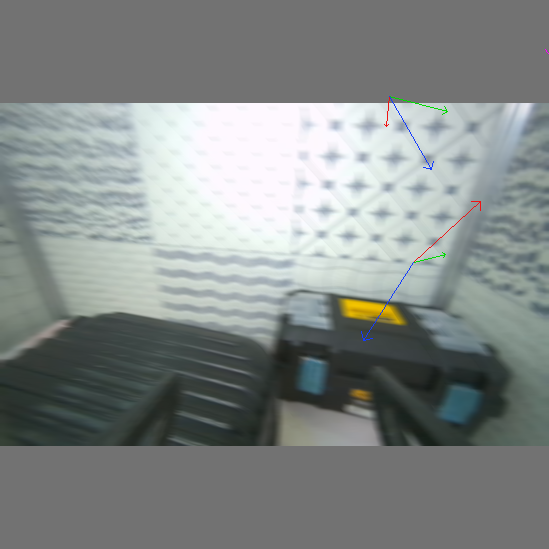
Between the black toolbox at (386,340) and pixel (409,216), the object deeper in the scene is pixel (409,216).
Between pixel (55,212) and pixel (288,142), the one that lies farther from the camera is pixel (55,212).
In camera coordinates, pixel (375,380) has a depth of 8.8 centimetres.
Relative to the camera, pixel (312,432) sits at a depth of 37.6 centimetres.
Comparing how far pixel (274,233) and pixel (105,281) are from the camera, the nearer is pixel (274,233).
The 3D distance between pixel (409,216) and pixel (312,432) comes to 47.4 centimetres.
